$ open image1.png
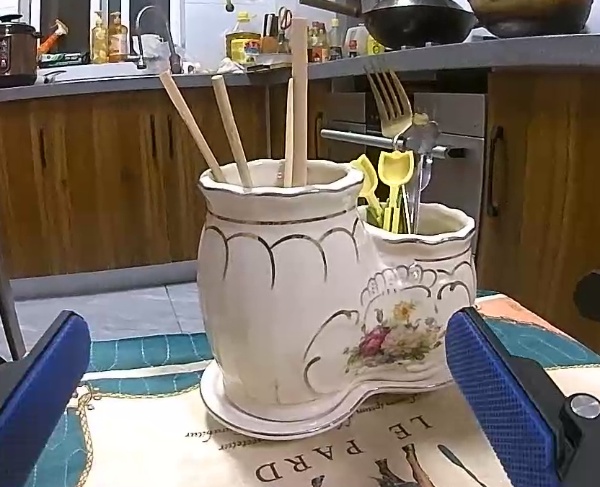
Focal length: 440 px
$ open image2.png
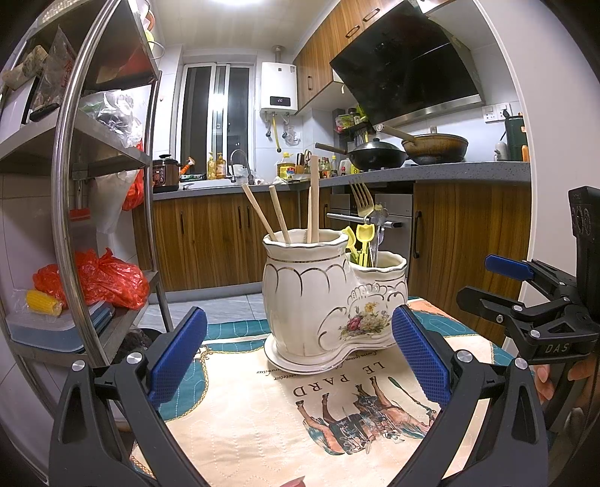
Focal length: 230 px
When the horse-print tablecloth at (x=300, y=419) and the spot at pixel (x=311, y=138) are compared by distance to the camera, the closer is the horse-print tablecloth at (x=300, y=419).
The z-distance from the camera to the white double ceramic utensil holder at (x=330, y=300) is 0.20 m.
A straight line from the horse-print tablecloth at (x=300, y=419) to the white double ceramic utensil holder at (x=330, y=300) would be 0.12 m long.
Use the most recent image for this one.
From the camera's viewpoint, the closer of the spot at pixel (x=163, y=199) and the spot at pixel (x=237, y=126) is the spot at pixel (x=163, y=199).
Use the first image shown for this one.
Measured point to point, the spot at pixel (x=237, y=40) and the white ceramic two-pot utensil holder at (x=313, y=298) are 1.95 m apart.
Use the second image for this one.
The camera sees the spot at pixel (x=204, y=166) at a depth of 2.00 m.
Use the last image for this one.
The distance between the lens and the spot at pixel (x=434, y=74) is 0.77 m.
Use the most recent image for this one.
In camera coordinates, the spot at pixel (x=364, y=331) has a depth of 0.24 m.
